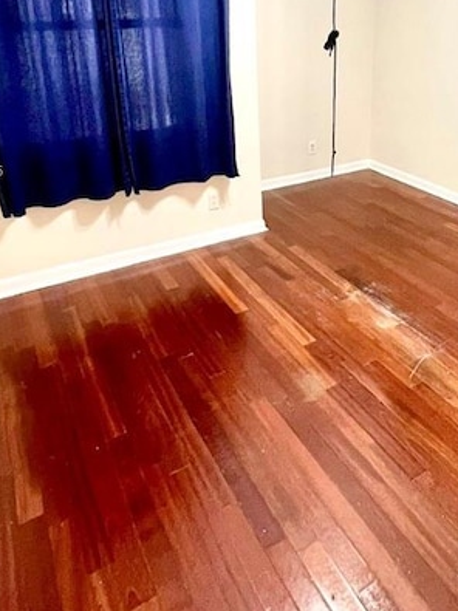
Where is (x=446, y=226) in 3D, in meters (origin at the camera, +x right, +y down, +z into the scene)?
(1.45, -0.53, 3.42)

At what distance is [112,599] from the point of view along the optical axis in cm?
169

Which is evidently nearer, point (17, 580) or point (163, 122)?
point (17, 580)

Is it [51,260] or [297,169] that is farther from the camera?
[297,169]

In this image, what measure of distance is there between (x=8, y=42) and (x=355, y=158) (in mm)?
2985

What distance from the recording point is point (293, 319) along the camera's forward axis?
2.67m

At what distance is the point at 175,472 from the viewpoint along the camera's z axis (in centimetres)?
200

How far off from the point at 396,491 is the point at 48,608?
1010 millimetres

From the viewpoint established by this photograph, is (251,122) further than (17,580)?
Yes

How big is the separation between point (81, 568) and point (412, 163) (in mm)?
3464

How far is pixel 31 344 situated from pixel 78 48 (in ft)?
4.55

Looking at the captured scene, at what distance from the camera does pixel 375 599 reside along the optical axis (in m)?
1.60

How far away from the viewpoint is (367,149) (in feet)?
14.7

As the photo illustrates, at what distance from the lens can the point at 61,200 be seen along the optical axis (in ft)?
9.28

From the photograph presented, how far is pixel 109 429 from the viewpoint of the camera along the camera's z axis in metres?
2.20

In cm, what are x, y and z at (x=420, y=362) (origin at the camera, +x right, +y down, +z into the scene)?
(82, 22, 233)

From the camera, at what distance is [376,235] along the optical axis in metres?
3.38

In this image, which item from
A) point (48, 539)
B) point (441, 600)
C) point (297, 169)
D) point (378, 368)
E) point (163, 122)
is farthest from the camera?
point (297, 169)

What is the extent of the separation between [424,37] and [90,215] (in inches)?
104

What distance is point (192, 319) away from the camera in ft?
8.98

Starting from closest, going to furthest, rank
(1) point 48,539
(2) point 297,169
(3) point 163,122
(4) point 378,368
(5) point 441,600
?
1. (5) point 441,600
2. (1) point 48,539
3. (4) point 378,368
4. (3) point 163,122
5. (2) point 297,169

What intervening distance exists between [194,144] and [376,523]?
81.7 inches

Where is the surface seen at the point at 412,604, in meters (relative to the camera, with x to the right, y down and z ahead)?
(0.49, 0.73, 1.58)
